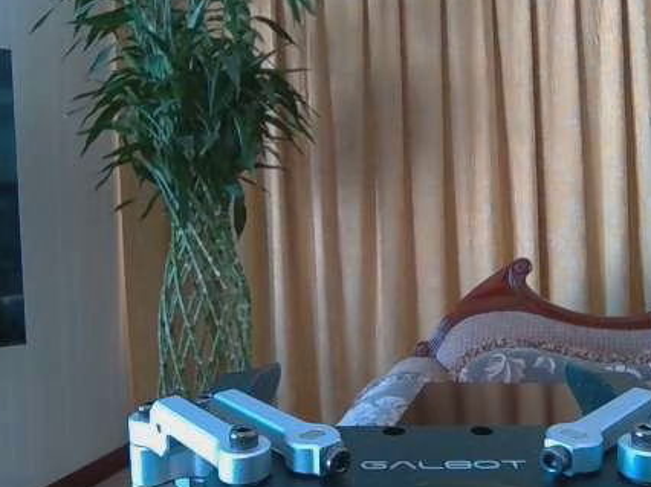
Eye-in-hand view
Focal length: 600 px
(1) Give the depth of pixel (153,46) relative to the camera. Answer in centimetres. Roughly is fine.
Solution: around 187 centimetres
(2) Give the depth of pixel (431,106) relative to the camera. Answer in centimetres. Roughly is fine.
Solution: around 241 centimetres
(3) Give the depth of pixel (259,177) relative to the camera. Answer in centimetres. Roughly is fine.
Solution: around 261 centimetres
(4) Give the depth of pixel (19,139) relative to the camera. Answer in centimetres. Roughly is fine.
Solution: around 234 centimetres
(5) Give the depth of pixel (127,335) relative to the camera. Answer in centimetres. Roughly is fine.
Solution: around 284 centimetres
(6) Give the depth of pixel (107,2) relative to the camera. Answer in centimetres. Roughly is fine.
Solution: around 240 centimetres
